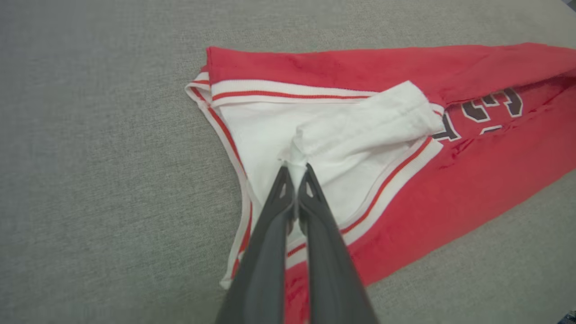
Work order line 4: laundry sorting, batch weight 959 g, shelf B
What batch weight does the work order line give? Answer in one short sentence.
The batch weight is 959 g.
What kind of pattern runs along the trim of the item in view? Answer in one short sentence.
The trim has red and white stripes.
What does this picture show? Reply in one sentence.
A dark gripper is pinching the white part of a red and white jersey that lies partly folded on a grey surface.
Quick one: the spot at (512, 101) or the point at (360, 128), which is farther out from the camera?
The spot at (512, 101).
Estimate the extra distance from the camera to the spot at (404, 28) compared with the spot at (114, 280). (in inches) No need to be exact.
About 4 inches.
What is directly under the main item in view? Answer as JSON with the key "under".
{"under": "grey surface"}
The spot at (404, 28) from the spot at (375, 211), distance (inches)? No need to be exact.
About 8 inches.
